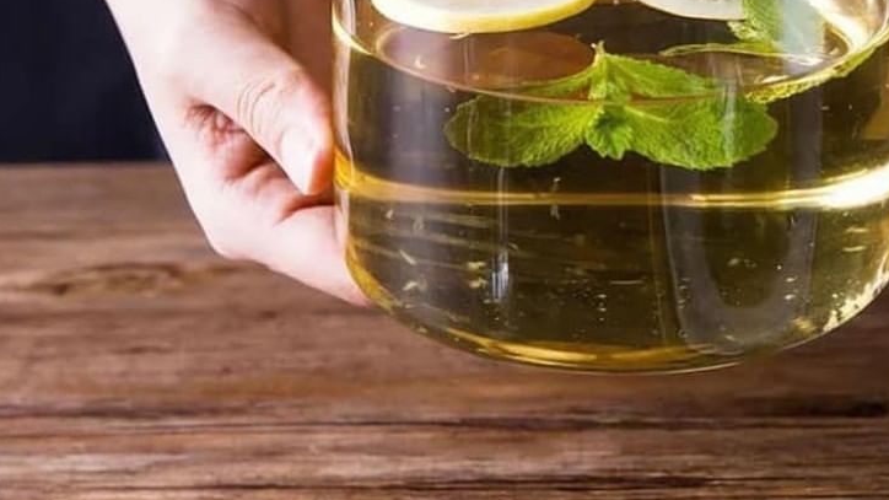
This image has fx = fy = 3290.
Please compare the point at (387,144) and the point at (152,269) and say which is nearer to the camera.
the point at (387,144)

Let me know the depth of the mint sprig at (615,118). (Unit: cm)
73.6cm

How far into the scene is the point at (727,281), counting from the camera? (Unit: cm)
74.9cm

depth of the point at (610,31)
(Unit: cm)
75.0cm

